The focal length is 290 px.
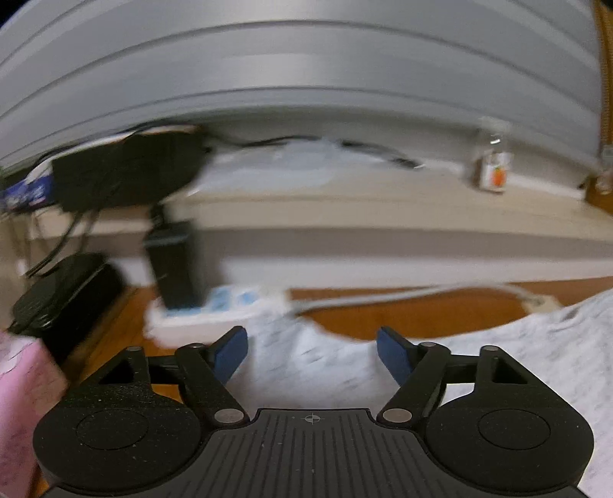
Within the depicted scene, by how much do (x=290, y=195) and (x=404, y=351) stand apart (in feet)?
0.465

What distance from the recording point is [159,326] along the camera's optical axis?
0.636 ft

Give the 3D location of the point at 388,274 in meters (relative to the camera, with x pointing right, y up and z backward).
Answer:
(0.079, -0.015, -0.295)

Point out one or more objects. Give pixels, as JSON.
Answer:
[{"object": "orange label", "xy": [495, 174]}]

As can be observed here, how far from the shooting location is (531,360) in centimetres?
16.9

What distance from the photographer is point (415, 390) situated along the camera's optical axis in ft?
0.228

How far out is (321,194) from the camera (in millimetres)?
211

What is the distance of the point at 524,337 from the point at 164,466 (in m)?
0.257

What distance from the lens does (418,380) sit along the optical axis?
0.246ft

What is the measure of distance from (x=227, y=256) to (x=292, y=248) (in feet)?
0.208

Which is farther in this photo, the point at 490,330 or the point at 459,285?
the point at 459,285

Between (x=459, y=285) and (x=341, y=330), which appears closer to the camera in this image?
(x=341, y=330)

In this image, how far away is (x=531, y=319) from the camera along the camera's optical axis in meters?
0.200

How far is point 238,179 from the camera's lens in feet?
0.676

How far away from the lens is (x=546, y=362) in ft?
0.533

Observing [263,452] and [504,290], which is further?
[504,290]

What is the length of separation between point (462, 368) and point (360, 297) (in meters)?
0.181

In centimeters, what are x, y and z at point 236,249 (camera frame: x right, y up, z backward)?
(-7.2, 1.1, -26.7)
